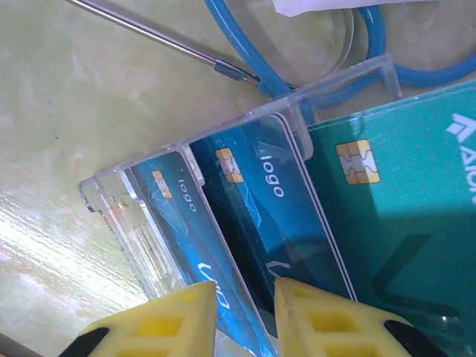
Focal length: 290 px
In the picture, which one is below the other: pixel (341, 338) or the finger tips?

pixel (341, 338)

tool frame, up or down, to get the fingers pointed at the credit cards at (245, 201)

up

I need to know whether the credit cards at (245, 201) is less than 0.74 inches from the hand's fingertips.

no

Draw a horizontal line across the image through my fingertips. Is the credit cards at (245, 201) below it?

no

